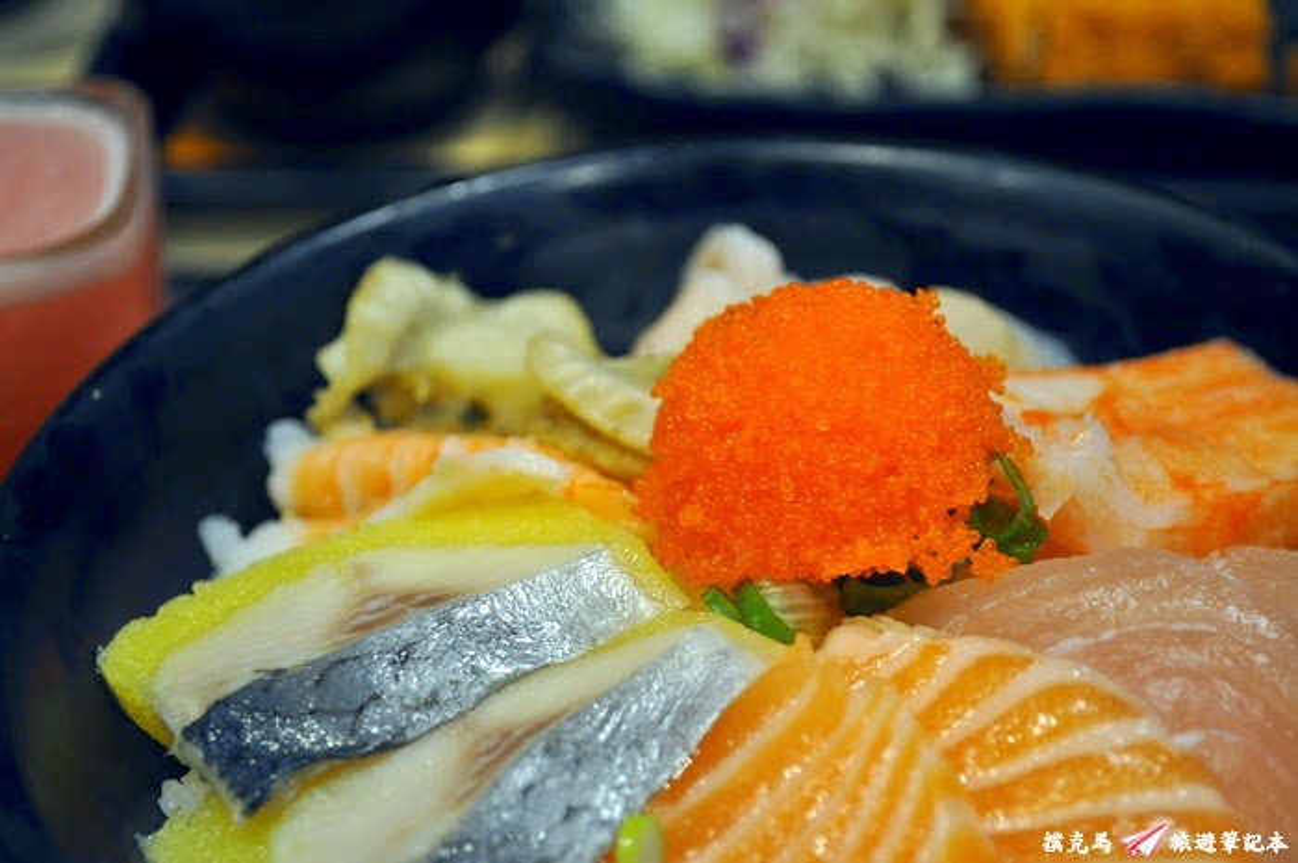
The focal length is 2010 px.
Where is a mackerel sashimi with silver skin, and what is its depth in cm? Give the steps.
Position in the image: (373, 639)
Edge pixels: (128, 711), (651, 561)
Apparent span = sqrt((651 - 128)**2 + (711 - 561)**2) = 544 px
Physical span ~ 6.0 cm
Distance = focal length * physical span / apparent span = 2010 * 6.0 / 544 = 22.2 cm
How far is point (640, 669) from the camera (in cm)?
20.9
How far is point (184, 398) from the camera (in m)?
0.26
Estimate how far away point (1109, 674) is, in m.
0.21
